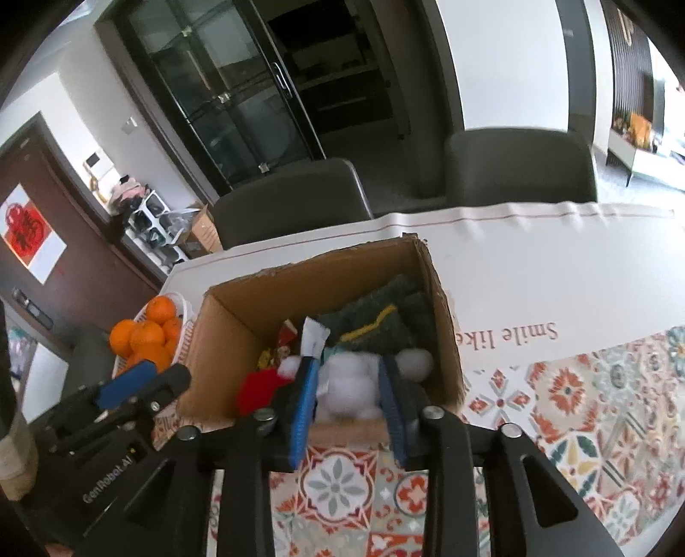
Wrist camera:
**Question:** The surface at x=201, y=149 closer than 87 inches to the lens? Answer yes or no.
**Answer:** yes

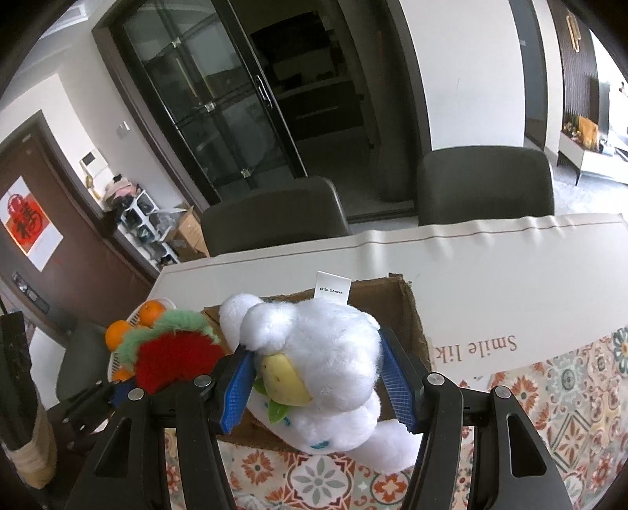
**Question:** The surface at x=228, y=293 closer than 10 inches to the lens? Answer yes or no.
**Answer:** no

